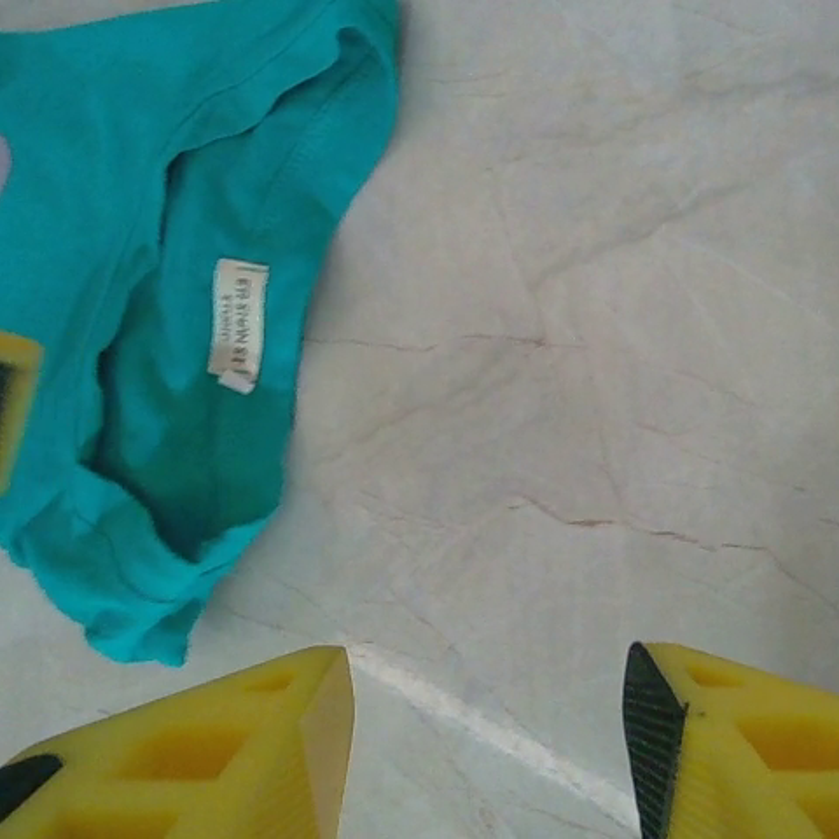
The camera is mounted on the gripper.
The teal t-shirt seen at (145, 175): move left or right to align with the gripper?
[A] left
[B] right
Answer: B
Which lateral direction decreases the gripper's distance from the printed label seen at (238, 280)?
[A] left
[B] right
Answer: A
